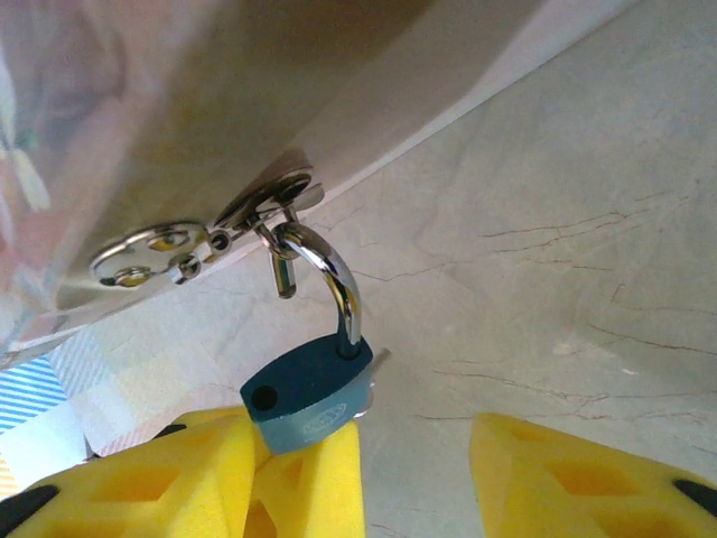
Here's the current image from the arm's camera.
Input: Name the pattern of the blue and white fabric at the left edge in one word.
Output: striped
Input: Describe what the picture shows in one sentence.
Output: An open blue padlock hangs by its shackle from a metal hasp on a pale surface, with yellow gripper fingers below it and a greyish veined surface behind.
Input: In this picture, how far from the camera is the point at (407, 345) (millimeters)? A rough figure will do. Return JSON.
Output: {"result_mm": 141}
Input: Please tell me the depth of the padlock seen at (305, 395) as seen from the camera. (Unit: millimeters) A rough figure will do. Return JSON.
Output: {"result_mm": 75}
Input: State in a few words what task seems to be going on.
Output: handling a padlock on a hasp
